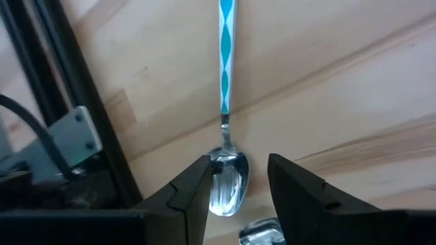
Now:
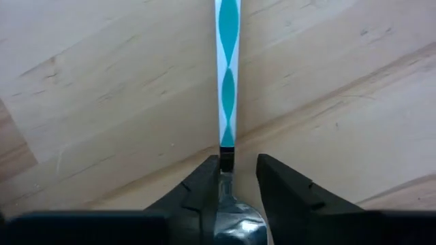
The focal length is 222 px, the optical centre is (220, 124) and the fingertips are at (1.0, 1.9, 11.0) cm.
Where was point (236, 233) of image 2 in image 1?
[222, 159]
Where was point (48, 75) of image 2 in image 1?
[143, 75]
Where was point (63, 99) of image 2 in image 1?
[150, 88]
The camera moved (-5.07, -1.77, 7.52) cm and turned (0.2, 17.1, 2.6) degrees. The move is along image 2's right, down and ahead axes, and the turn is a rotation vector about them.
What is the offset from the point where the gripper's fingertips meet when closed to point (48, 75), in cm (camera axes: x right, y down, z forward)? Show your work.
In image 1: (143, 75)
Lens distortion: small
Corrected for the turn = (143, 75) rotated by (-0.2, -17.1, -2.6) degrees = (55, 73)
Disparity in x = 55 - 48 = 7 px, too small to triangulate
Depth: about 10.7 cm
Right of the camera = (x - centre x) * depth / focal length = (48 - 220) * 10.7 / 222 = -8.3 cm
Down from the camera = (y - centre y) * depth / focal length = (75 - 124) * 10.7 / 222 = -2.4 cm
Offset = (right, down, depth) - fingertips = (-8.3, -2.4, 10.7) - (1.0, 1.9, 11.0) = (-9.3, -4.3, -0.3) cm
Between the fingers? no
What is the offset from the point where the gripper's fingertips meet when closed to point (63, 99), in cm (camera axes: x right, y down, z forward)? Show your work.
In image 1: (150, 88)
Lens distortion: small, but the parallax is too slight for a reliable depth
Depth: about 10.9 cm
Right of the camera = (x - centre x) * depth / focal length = (63 - 220) * 10.9 / 222 = -7.7 cm
Down from the camera = (y - centre y) * depth / focal length = (99 - 124) * 10.9 / 222 = -1.2 cm
Offset = (right, down, depth) - fingertips = (-7.7, -1.2, 10.9) - (1.0, 1.9, 11.0) = (-8.7, -3.1, -0.1) cm
Between the fingers? no
